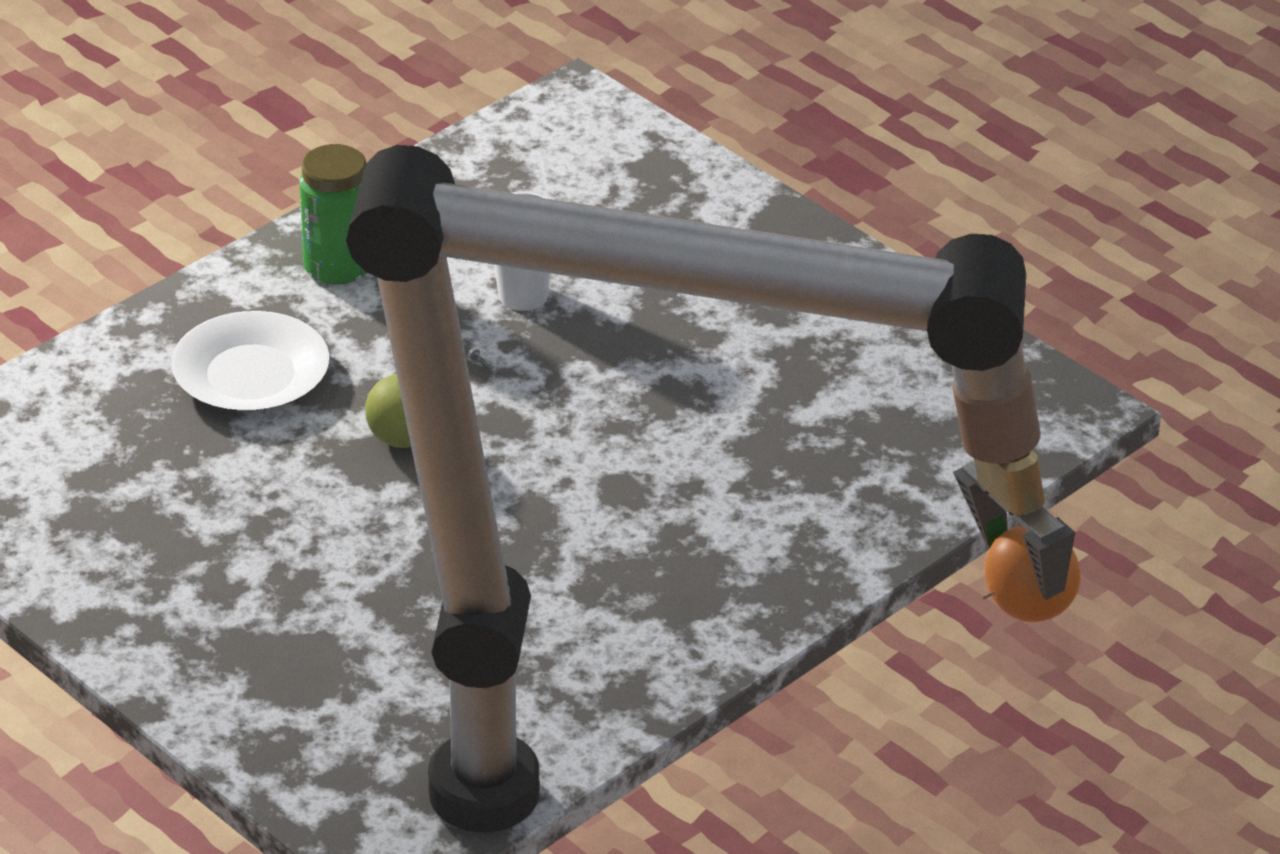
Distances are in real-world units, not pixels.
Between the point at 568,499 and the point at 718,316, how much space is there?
0.297 metres

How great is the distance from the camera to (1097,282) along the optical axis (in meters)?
5.314

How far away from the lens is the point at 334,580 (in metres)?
3.496

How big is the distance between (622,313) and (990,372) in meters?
0.895

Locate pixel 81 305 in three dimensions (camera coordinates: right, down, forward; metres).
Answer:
(-0.724, -0.157, 5.248)

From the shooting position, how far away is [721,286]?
291.0 centimetres

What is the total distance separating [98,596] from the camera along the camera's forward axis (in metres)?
3.476

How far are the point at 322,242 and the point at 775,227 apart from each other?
442mm

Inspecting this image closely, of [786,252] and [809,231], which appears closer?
[786,252]

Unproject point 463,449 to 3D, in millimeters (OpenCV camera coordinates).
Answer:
(-132, 17, 3037)

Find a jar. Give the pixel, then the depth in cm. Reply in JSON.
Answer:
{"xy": [329, 211], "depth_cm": 375.3}

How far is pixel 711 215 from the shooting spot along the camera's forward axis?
12.816 feet

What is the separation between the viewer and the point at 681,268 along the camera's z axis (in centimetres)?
290.4

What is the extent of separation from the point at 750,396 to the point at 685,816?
0.975 metres

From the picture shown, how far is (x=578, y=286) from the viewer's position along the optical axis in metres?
3.818

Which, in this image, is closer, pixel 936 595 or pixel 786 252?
pixel 786 252

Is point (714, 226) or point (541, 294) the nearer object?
point (714, 226)

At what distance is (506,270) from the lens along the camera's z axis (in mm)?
3757
